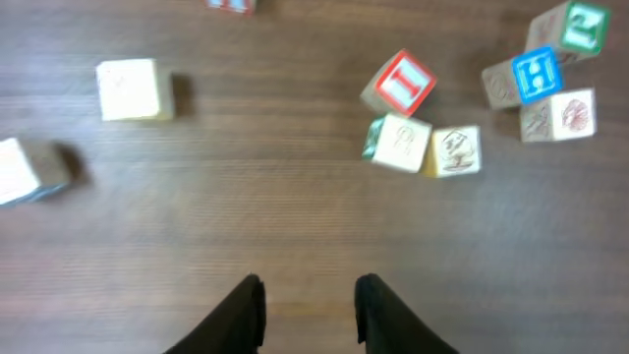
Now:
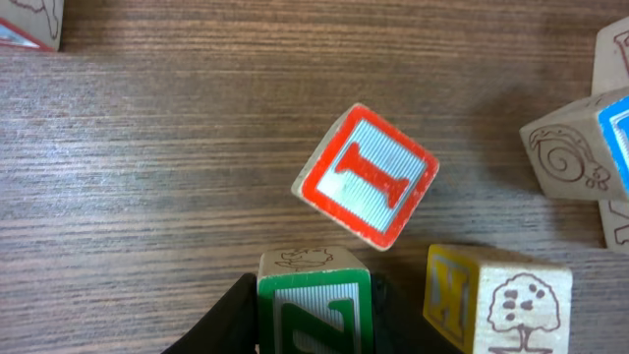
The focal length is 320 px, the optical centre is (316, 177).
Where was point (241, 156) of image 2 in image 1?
[337, 75]
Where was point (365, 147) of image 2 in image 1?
[404, 69]
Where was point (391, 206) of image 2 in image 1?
[413, 97]
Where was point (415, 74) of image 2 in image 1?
[428, 38]
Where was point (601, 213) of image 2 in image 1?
[520, 121]
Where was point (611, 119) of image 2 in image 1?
[517, 64]
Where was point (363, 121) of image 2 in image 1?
[404, 57]
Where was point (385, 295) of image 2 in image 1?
on the gripper
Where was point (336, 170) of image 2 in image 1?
[390, 79]
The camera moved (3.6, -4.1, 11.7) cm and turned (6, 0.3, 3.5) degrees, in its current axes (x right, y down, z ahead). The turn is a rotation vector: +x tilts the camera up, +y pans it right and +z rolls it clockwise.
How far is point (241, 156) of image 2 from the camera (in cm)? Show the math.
Match in image 1: (337, 75)
Lens distortion: small
Without the rotation = (337, 75) rotated by (-6, -0.3, -3.5) degrees = (330, 110)
Shift in x = 330 - 241 = 89 px
Pixels from centre = 330 - 316 = 14 px
Depth = (focal length * move right - pixels from centre * move ahead) / shift = (320 * 3.6 - 14 * 11.7) / 89 = (1152 - 163.8) / 89 = 988.2 / 89 = 11.1 cm
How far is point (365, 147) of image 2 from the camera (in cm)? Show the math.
Match in image 1: (404, 69)
Lens distortion: small
Without the rotation = (404, 69) rotated by (-6, -0.3, -3.5) degrees = (394, 100)
Shift in y = 100 - 147 = -47 px
Pixels from centre = 100 - 177 = -77 px
Depth = (focal length * move down - pixels from centre * move ahead) / shift = (320 * (-4.1) - (-77) * 11.7) / (-47) = (-1312 - (-900.9)) / (-47) = -411.1 / (-47) = 8.7 cm
